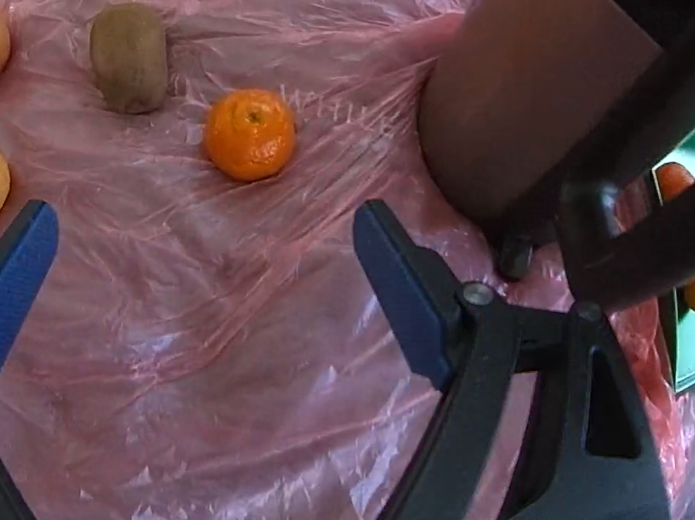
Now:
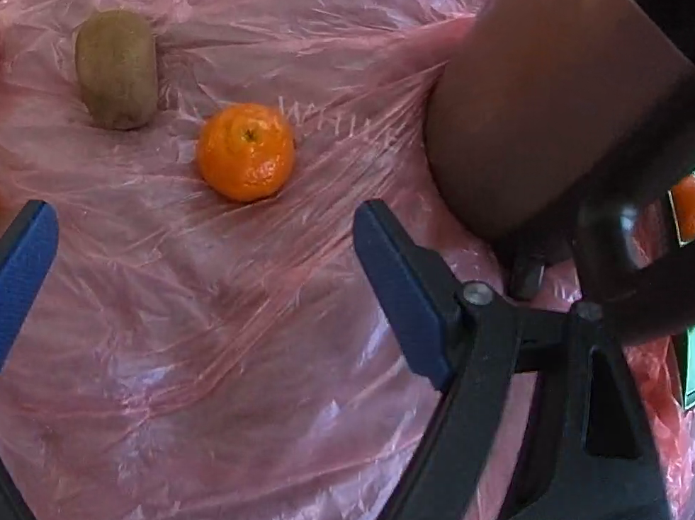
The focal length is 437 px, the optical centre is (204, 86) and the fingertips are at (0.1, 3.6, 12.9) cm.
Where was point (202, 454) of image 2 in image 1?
[206, 418]
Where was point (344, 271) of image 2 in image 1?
[341, 243]
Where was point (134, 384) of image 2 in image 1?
[144, 350]
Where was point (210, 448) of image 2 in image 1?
[214, 411]
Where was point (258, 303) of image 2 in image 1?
[260, 273]
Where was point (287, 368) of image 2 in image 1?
[287, 334]
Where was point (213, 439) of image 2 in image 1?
[217, 404]
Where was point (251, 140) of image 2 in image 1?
[254, 121]
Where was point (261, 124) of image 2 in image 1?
[264, 107]
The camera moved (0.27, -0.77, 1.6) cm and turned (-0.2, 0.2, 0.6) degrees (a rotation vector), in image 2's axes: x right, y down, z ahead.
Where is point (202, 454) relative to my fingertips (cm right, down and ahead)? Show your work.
In image 1: (206, 418)
Lens distortion: too large to triangulate
Depth by eye ≈ 11.9 cm
Right of the camera ≈ -0.1 cm
Down from the camera ≈ 13.7 cm
From the fingertips = (right, down, depth) − fingertips = (-0.1, 13.7, 11.9) − (0.1, 3.6, 12.9) = (-0.2, 10.1, -1.0) cm
Between the fingers? no
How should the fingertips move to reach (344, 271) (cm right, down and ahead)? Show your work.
In image 1: (341, 243)
Lens distortion: too large to triangulate
Depth by eye ≈ 16.3 cm
Right of the camera ≈ 5.8 cm
Down from the camera ≈ 7.7 cm
From the fingertips = (right, down, depth) − fingertips = (5.8, 7.7, 16.3) − (0.1, 3.6, 12.9) = (5.7, 4.1, 3.4) cm
Between the fingers? no
